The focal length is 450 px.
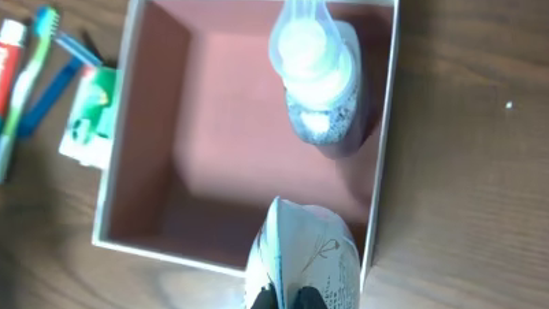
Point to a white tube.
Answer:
(308,257)

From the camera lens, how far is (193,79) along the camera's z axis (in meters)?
0.41

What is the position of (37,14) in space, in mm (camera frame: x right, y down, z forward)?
(-243, -144, 463)

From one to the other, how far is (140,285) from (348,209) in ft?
0.66

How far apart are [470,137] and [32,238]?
41.6 centimetres

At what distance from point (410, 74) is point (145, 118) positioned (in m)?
0.22

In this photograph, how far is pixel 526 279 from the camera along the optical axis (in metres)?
0.32

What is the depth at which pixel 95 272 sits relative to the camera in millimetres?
420

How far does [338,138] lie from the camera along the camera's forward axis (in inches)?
11.22

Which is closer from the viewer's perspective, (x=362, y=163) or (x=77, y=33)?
(x=362, y=163)

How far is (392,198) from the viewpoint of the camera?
0.35 metres

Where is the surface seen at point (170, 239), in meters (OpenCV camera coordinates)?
(-0.090, 0.074, 0.388)

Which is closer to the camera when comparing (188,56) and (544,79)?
(544,79)

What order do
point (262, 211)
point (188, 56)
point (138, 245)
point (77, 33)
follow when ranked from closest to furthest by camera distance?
1. point (138, 245)
2. point (262, 211)
3. point (188, 56)
4. point (77, 33)

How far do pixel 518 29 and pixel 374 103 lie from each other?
12.3 cm

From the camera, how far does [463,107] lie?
1.131ft

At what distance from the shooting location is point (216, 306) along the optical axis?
38.4 cm

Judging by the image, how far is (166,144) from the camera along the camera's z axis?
1.297 feet
